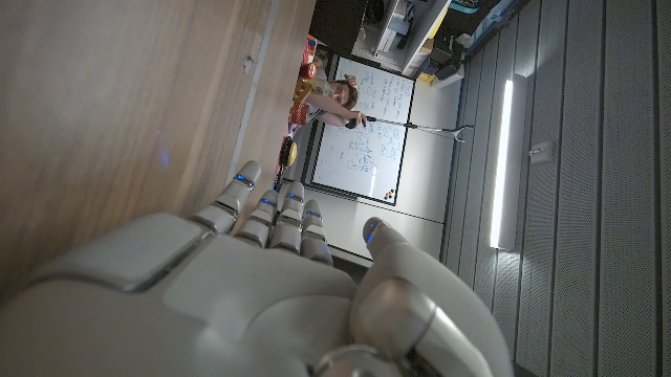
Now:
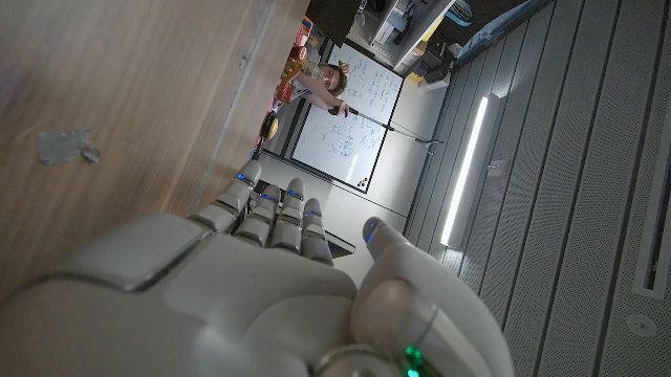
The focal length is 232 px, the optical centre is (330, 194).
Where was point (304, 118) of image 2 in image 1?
[319, 141]
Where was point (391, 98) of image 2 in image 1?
[405, 103]
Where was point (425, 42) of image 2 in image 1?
[431, 39]
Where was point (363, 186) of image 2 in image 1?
[390, 199]
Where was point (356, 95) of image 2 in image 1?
[369, 107]
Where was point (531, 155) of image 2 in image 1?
[581, 130]
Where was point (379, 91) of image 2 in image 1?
[391, 98]
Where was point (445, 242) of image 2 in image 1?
[495, 245]
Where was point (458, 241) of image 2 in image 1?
[511, 242]
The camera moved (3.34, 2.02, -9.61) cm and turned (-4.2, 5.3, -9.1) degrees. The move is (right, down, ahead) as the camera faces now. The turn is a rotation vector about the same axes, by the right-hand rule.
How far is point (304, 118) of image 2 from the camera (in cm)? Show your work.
Match in image 1: (319, 141)
Lens distortion: small
With the camera's turn undone = (319, 141) rotated by (4.2, -5.3, 9.1) degrees = (307, 120)
Parallax in x = 307 - 304 = 3 px, too small to triangulate
Depth by eye ≈ 212.0 cm
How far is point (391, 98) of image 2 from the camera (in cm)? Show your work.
Match in image 1: (405, 103)
Lens distortion: small, but non-square pixels can throw off triangulation
Depth by eye ≈ 236.5 cm
